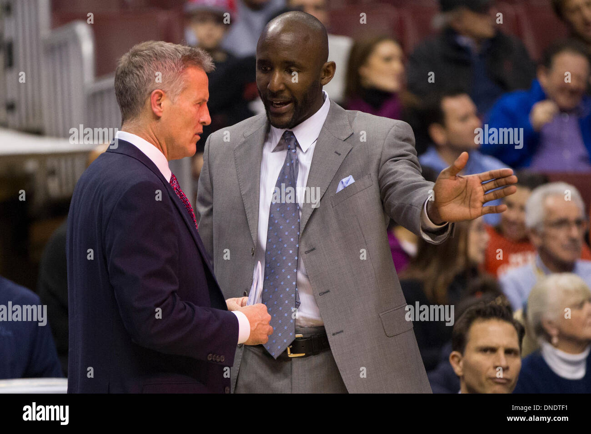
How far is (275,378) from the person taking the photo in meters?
2.93

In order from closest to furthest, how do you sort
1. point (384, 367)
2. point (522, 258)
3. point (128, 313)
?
point (128, 313)
point (384, 367)
point (522, 258)

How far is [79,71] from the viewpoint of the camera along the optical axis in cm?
609

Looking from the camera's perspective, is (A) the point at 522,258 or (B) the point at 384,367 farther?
(A) the point at 522,258

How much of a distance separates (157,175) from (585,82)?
3.68 meters

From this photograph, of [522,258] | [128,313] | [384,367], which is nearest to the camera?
[128,313]

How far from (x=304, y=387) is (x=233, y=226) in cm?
38

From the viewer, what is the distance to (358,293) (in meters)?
2.89

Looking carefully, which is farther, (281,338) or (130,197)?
(281,338)

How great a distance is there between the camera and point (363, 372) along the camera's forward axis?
285cm

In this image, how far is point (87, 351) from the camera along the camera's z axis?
2451mm

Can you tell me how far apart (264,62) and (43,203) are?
3.17 metres

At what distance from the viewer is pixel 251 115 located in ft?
18.0

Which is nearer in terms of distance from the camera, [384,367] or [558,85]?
[384,367]

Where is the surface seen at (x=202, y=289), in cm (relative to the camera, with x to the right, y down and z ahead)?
(-16, 12, 254)

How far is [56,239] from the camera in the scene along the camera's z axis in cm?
488

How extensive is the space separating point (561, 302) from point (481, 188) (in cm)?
233

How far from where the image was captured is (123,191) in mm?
2326

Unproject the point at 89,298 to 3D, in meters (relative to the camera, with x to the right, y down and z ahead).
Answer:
(-0.34, 0.13, 2.43)

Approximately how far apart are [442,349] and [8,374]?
149 centimetres

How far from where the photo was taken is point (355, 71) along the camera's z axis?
550 cm

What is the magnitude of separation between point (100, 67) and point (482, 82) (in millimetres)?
1607

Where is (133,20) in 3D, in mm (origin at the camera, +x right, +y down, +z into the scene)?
(-677, -821, 6180)
